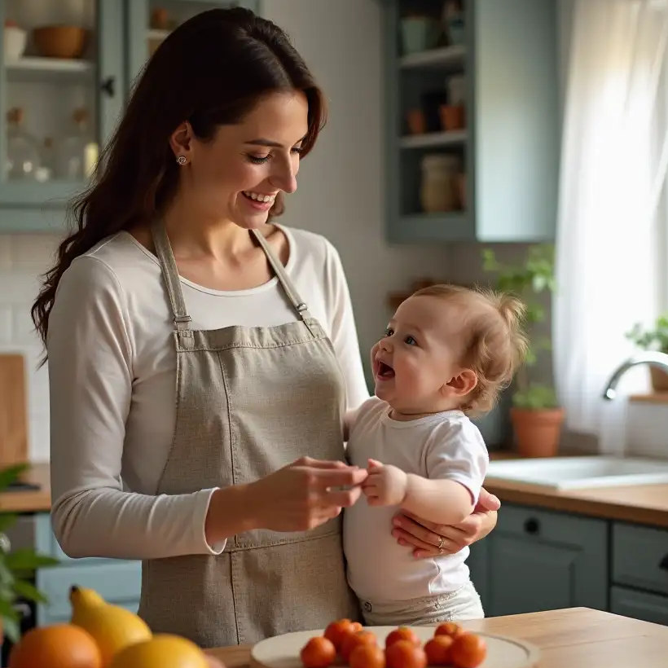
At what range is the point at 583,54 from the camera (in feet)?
14.6

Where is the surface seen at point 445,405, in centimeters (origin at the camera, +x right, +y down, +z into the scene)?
(18, 11, 226)

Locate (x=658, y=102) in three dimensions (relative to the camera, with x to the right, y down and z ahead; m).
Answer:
(1.01, -0.72, 4.45)

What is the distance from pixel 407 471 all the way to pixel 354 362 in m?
0.30

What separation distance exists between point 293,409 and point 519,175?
2616 mm

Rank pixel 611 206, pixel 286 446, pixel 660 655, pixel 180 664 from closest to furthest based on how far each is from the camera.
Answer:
1. pixel 180 664
2. pixel 660 655
3. pixel 286 446
4. pixel 611 206

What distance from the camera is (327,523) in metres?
2.21

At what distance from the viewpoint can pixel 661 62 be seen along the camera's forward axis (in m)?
4.38

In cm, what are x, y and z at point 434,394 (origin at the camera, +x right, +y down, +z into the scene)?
(16, 10, 225)

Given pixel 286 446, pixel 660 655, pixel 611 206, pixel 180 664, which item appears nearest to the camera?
pixel 180 664

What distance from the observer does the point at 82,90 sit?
4.28 metres

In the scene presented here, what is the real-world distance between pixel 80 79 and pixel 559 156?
1.59 metres

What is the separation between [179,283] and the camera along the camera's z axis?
217cm

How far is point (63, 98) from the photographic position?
4255 mm

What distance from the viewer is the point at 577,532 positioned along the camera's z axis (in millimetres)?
3654

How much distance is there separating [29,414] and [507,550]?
1.58 metres

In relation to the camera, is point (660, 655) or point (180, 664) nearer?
point (180, 664)

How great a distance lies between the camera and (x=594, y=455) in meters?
4.58

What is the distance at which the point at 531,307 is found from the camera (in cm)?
471

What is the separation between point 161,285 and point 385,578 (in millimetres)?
555

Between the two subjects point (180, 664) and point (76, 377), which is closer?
point (180, 664)

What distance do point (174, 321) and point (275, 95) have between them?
0.37 metres
